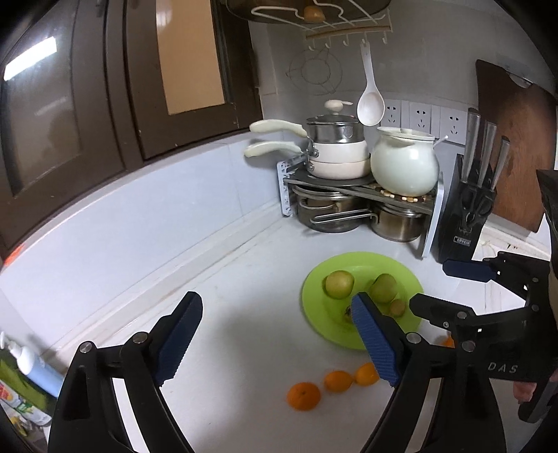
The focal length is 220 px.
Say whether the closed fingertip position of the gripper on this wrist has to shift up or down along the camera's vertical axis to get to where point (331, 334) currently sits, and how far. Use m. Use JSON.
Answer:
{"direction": "down", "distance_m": 0.107}

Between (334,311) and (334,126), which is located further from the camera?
(334,126)

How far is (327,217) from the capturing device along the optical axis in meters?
0.461

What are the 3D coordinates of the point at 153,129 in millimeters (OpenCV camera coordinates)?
(-254, -221, 348)

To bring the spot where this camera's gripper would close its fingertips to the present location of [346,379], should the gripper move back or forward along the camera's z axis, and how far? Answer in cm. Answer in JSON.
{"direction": "forward", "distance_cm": 8.3}

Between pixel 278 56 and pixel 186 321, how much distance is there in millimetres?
610

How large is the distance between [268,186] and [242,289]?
0.948 feet

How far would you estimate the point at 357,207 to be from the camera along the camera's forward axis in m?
0.485

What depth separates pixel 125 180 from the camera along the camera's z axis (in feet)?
1.016

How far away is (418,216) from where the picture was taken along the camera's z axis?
0.395 metres

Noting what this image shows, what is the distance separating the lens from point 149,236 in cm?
35.8

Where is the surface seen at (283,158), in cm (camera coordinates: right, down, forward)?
(1.9, -21.7, 56.8)

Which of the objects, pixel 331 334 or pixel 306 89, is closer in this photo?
pixel 331 334

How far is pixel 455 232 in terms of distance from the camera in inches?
12.89

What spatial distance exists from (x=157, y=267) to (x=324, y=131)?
46.3 cm

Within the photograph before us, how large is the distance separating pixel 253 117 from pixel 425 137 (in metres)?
0.438

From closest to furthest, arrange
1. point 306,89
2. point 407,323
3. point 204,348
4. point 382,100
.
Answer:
point 407,323
point 204,348
point 382,100
point 306,89

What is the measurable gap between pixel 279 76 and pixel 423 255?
55.8cm

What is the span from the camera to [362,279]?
377mm

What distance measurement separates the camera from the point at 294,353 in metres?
0.282

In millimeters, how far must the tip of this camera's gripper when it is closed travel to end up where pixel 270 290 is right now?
273

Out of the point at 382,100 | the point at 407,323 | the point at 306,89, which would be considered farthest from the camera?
the point at 306,89

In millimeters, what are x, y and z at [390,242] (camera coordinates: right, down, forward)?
(273, 15, 463)

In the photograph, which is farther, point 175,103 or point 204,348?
point 175,103

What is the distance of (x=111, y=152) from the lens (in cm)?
29.8

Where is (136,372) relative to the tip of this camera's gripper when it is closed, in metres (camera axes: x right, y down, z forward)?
(-0.046, 0.010, -0.082)

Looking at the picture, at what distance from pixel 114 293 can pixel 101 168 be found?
0.244 metres
